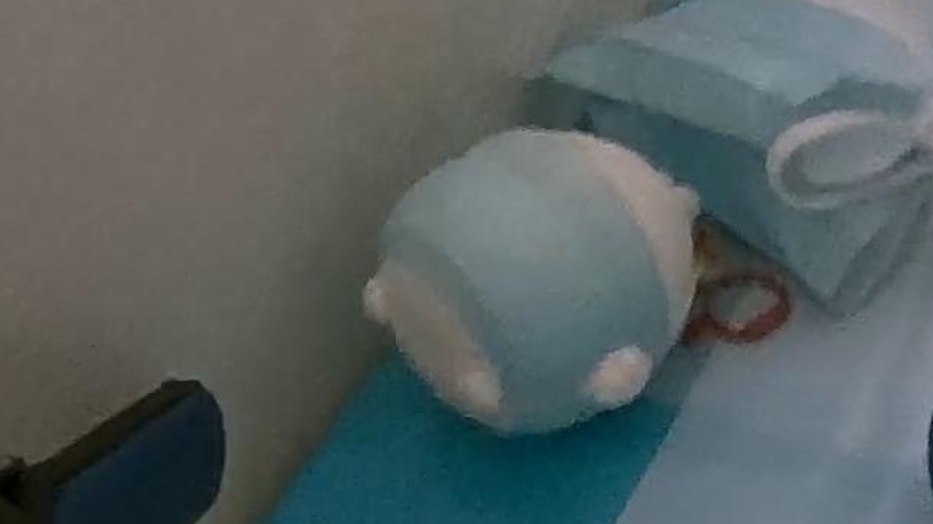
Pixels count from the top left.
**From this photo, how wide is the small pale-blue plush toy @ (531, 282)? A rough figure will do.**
Just about 5 cm.

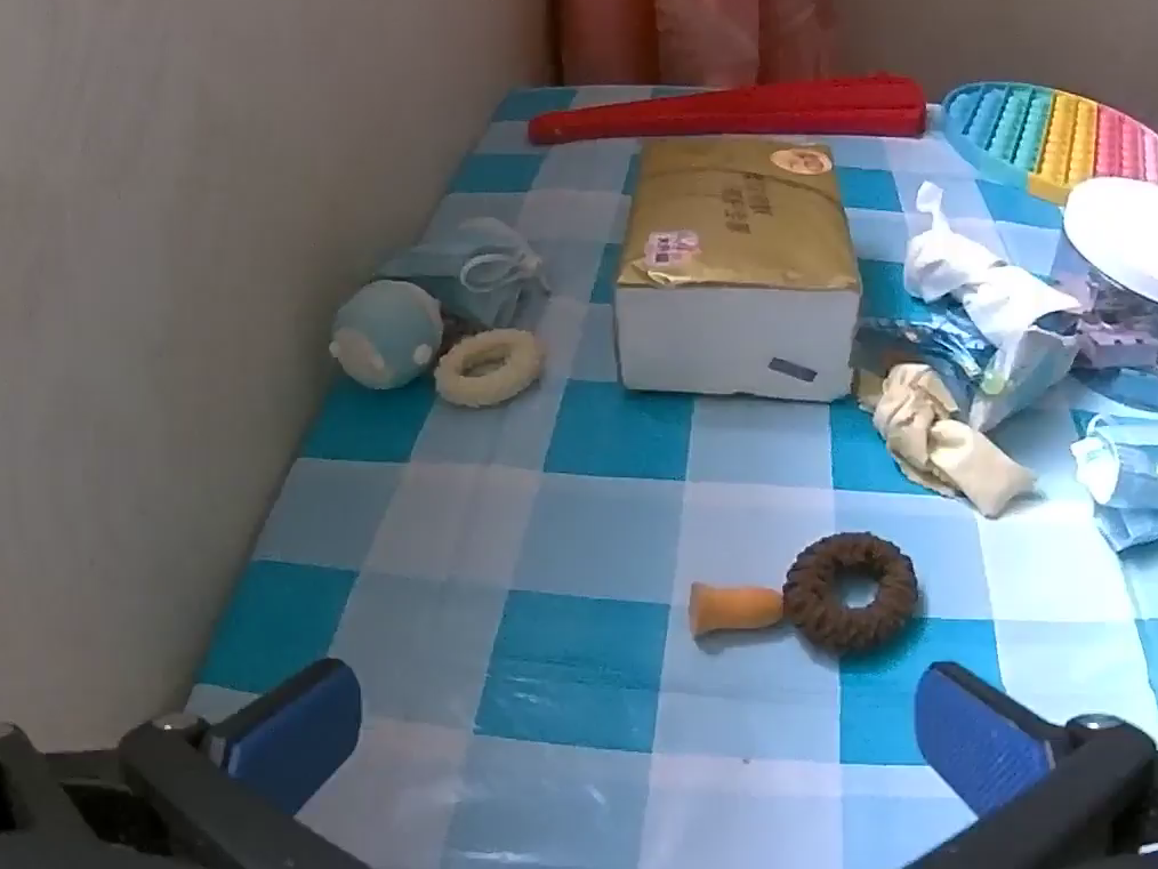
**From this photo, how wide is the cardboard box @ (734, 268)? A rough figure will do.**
Just about 10 cm.

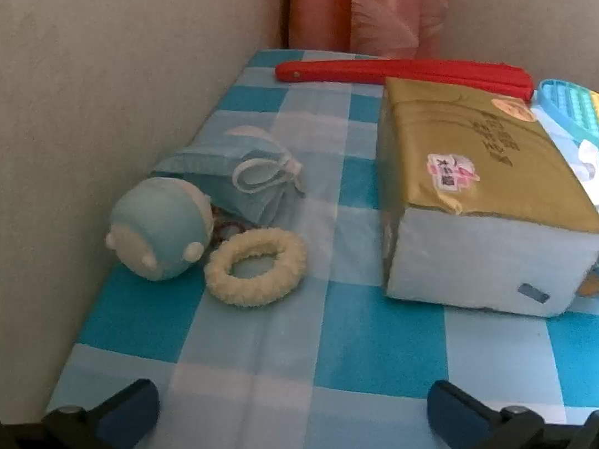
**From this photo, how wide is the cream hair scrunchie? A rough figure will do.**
Just about 5 cm.

